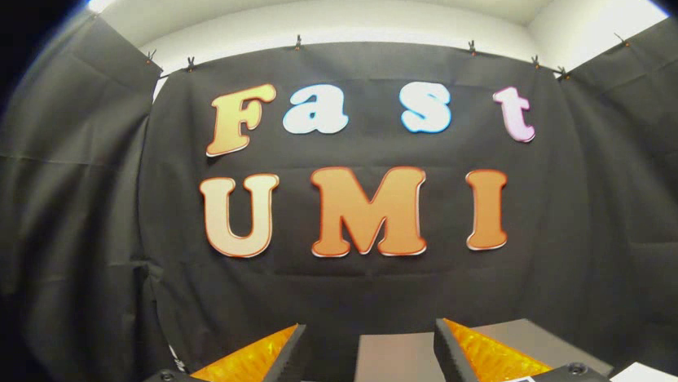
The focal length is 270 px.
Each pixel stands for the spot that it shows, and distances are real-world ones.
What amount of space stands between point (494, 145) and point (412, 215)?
453 mm

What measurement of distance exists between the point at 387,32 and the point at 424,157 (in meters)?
0.925

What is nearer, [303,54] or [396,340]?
[396,340]

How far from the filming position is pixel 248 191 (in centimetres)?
94.6

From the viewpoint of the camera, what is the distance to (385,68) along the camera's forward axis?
3.325 ft

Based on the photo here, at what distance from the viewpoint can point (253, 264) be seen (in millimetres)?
896

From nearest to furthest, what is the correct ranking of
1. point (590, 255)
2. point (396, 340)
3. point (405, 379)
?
1. point (405, 379)
2. point (396, 340)
3. point (590, 255)

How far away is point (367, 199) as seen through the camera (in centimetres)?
87.5

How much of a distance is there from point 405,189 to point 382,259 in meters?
0.277

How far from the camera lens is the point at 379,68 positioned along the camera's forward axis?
40.10 inches

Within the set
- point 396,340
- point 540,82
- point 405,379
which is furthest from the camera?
point 540,82

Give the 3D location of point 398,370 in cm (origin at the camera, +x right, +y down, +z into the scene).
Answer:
(8.7, 33.2, 33.1)

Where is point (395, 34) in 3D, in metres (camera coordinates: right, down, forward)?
(0.264, -0.983, 1.188)

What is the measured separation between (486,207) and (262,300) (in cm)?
89.1

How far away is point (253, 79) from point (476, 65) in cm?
100.4

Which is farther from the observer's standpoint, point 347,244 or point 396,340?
point 347,244

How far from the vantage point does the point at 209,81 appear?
1.112 meters

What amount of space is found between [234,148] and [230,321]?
0.779 m

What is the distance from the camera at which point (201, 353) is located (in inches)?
33.46

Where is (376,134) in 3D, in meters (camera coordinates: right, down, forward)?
(0.131, -0.236, 0.938)

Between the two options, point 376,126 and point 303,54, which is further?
point 303,54

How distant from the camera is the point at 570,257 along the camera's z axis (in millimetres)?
745

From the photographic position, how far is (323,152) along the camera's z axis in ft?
3.088
